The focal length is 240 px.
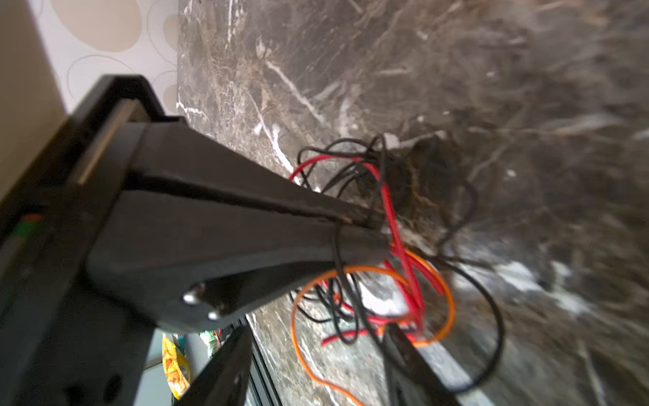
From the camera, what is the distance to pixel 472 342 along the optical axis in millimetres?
90

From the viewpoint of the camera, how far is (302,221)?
0.237 feet

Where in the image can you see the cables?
[410, 284]

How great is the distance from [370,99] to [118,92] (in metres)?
0.100

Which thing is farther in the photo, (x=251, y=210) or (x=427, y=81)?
(x=427, y=81)

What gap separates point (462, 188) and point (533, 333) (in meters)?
0.046

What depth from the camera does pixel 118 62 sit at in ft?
1.304

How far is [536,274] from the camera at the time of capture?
7.5cm

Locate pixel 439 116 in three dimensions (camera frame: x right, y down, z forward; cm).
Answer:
(4.2, -3.0, 9.1)

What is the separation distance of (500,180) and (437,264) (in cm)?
3.7

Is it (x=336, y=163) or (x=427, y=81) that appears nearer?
(x=427, y=81)

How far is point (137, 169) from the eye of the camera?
2.45 inches

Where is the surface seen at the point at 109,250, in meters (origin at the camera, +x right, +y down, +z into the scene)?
(-0.046, 0.009, 0.051)

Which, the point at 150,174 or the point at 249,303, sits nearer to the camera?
the point at 150,174

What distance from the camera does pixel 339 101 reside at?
0.417 ft

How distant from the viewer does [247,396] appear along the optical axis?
26.5 centimetres

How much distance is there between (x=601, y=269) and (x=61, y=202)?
134mm

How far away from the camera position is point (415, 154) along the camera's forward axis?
0.325 ft
